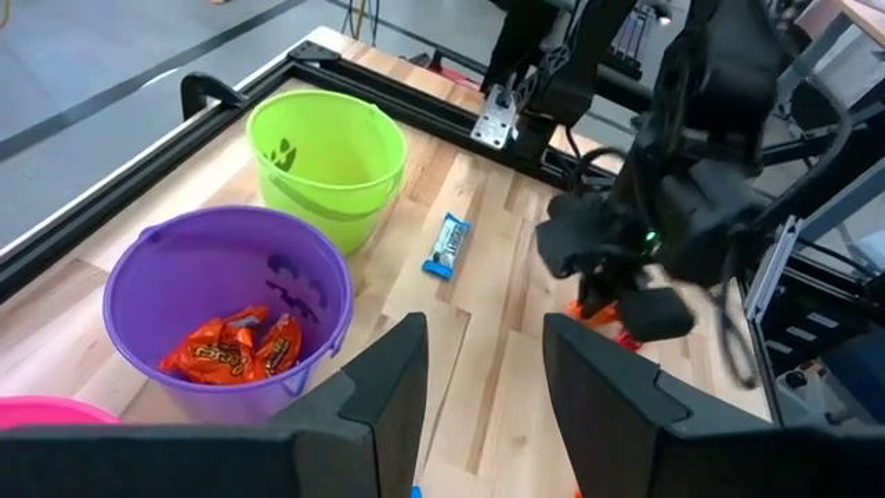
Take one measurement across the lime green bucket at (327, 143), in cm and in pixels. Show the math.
Physical size ≈ 14.8 cm
Edge pixels: (251, 113), (391, 198)
Size in the image = √((391 − 251)² + (198 − 113)²) = 164 px
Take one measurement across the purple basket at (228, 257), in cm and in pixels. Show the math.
Physical size ≈ 14.3 cm
Edge pixels: (159, 382), (302, 223)
Size in the image = √((302 − 159)² + (382 − 223)²) = 214 px
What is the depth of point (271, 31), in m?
2.385
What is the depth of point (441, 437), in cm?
38.2
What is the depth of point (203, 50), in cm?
209.4
